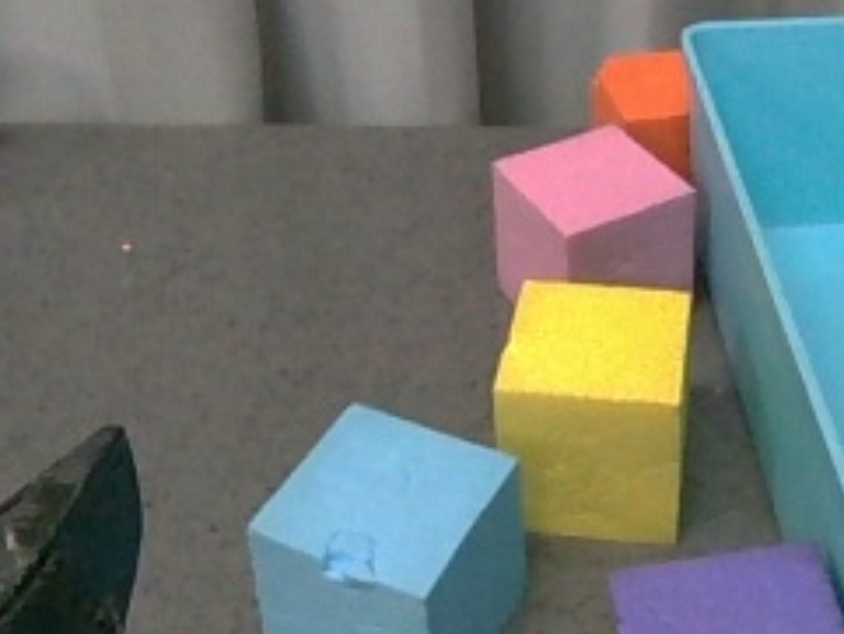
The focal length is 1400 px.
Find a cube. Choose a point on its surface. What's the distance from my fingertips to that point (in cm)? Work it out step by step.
Where the fingertips would meet: pixel (682, 466), depth ≈ 10.0 cm
Cube: pixel (386, 548), depth ≈ 39.4 cm
Forward = object depth - fingertip depth = 39.4 - 10.0 = 29.4 cm
Right of the fingertips ≈ -6.0 cm
Down from the fingertips ≈ 8.9 cm
Total distance = √(forward² + right² + down²) = √(29.4² + (-6.0)² + 8.9²) = 31.3 cm
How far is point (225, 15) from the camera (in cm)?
69.8
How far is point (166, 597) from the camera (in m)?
0.45
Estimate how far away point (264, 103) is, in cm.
73.9
